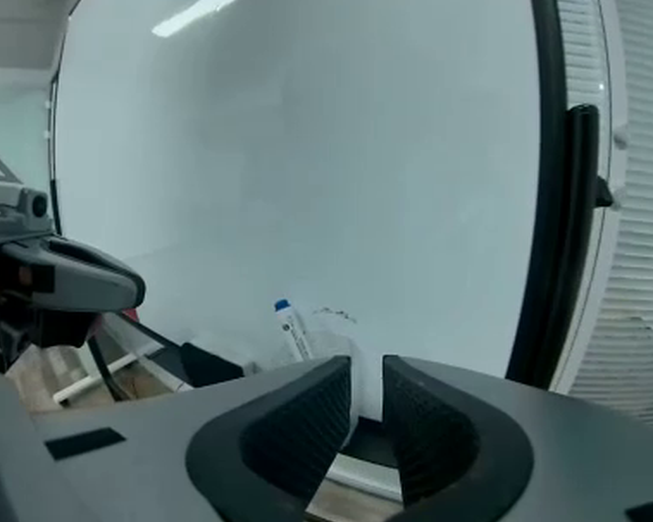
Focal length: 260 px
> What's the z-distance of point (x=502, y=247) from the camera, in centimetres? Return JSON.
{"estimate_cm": 17}
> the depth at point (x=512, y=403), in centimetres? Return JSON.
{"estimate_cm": 6}
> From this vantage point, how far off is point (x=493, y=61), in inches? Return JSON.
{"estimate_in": 5}
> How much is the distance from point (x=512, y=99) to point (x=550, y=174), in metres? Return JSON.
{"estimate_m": 0.06}
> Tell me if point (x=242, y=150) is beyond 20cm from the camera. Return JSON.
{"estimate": true}
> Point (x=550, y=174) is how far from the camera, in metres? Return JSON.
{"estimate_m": 0.13}
